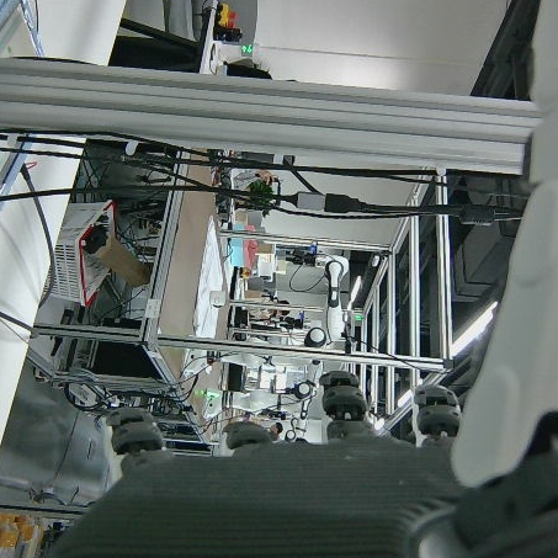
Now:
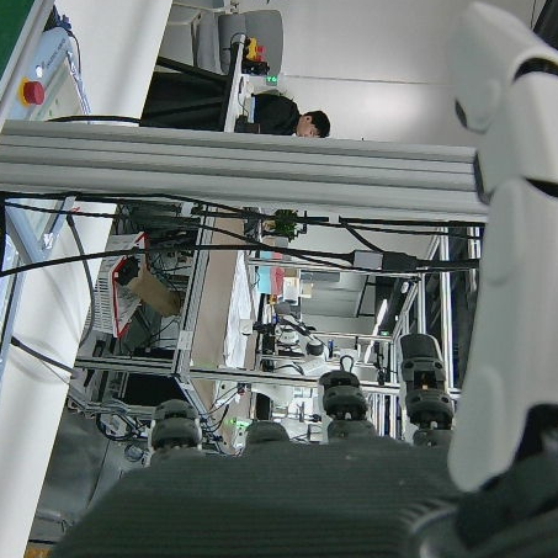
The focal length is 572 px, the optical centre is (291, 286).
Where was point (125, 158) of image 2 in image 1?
[68, 94]
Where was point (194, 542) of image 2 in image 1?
on the gripper
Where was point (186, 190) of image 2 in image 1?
[130, 128]
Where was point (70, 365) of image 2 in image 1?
[30, 323]
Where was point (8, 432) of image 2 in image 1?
out of view
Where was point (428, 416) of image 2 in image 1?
moved
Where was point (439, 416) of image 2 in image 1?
moved
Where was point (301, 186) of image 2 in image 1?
[245, 126]
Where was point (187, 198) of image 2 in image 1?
[132, 137]
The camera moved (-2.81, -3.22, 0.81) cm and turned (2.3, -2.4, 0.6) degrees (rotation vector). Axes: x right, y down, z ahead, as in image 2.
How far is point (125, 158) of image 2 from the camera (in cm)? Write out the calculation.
Same point in image 1: (68, 94)
Lens distortion: small
Corrected for the turn = (68, 94) rotated by (-2.3, 2.4, -0.6) degrees = (96, 124)
Disparity in y = 124 − 158 = -34 px
Pixels from centre = 124 − 286 = -162 px
Depth = (focal length × move down − pixels from centre × move ahead) ÷ disparity = (572 × (-3.22) − (-162) × 0.81) ÷ (-34) = (-1841.84 − (-131.22)) ÷ (-34) = -1710.62 ÷ (-34) = 50.3 cm
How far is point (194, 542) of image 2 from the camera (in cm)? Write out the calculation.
Same point in image 1: it moves with the camera, so can't triangulate
Estimated depth ≈ 8.8 cm
